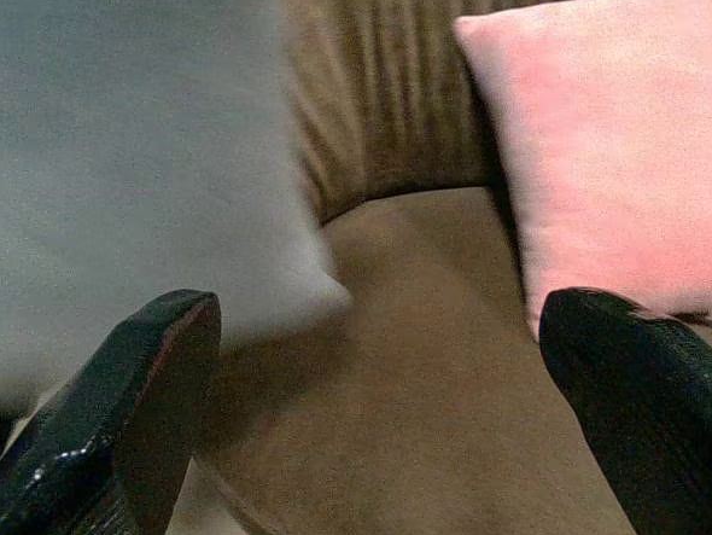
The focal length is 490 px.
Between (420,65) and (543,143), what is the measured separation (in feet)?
0.658

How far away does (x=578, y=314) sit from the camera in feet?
0.293

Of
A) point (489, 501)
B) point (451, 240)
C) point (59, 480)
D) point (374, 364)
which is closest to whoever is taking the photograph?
point (59, 480)

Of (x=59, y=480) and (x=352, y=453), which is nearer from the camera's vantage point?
(x=59, y=480)

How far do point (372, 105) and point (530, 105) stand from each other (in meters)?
0.187

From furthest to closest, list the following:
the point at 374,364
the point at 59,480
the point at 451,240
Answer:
the point at 451,240, the point at 374,364, the point at 59,480

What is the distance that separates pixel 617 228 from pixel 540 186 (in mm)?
77

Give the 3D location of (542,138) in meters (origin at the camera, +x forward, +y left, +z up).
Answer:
(0.471, -0.179, 0.124)

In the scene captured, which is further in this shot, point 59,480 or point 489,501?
point 489,501

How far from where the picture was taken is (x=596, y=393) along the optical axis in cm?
8.4

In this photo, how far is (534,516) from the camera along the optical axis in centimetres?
36.0

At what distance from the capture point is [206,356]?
94 mm

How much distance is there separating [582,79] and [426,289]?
0.253 meters

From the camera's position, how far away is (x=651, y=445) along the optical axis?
70 mm

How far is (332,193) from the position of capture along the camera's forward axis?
0.613 m

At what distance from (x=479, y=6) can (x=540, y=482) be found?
0.523 meters

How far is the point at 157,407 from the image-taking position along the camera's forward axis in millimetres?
68

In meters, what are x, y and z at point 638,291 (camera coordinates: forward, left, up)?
(0.444, -0.254, -0.022)

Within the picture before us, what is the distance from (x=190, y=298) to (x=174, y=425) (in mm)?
25

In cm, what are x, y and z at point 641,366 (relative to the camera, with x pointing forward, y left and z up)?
(7.2, -4.1, -1.4)

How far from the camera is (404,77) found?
1.930 ft

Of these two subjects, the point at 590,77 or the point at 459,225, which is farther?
the point at 459,225

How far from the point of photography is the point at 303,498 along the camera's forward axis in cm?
38.9
